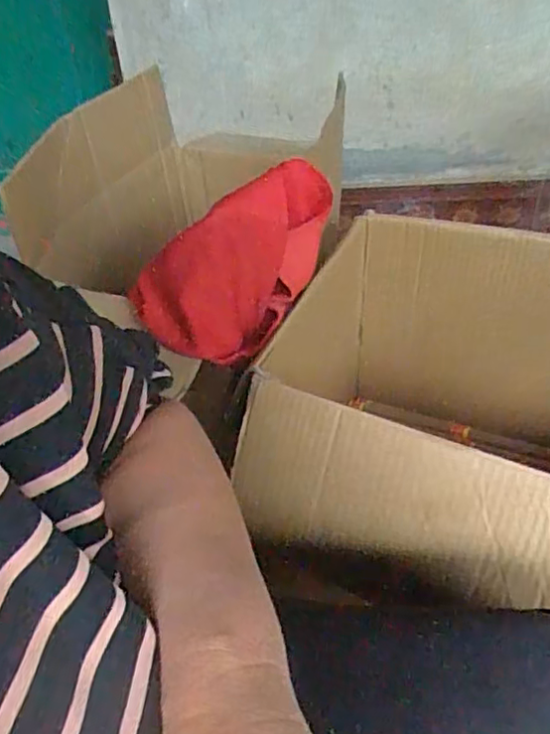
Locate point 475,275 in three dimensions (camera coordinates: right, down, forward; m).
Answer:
(0.245, -0.113, 0.766)

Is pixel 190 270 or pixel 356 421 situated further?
pixel 190 270

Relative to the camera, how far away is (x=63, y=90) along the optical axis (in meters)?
1.372

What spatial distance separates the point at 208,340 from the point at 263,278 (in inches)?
3.23

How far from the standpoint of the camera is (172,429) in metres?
0.301

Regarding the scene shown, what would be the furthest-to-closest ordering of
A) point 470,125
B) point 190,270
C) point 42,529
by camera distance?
point 470,125, point 190,270, point 42,529

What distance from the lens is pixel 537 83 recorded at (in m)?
1.150

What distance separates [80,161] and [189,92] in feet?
1.356

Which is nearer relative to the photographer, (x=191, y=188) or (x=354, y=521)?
(x=354, y=521)

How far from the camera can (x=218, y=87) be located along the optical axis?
3.864 feet

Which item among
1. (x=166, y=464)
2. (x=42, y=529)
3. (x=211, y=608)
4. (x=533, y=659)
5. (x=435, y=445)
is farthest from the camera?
(x=435, y=445)

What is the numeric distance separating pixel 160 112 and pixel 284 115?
34.0cm

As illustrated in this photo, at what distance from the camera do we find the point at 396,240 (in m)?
0.762

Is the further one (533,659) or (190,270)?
(190,270)

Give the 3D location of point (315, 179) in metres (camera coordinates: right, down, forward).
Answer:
(0.042, -0.195, 0.636)

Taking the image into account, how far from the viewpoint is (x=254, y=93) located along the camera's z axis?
1.173 m

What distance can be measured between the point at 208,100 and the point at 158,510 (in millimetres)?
1100

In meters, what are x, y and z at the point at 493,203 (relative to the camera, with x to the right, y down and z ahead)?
(0.457, -0.344, 1.301)

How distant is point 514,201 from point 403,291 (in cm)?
61.6

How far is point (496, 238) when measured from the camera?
2.331 feet

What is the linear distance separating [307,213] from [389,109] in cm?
64.1

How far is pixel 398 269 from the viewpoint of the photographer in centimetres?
80.2

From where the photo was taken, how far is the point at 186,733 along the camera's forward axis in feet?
0.594
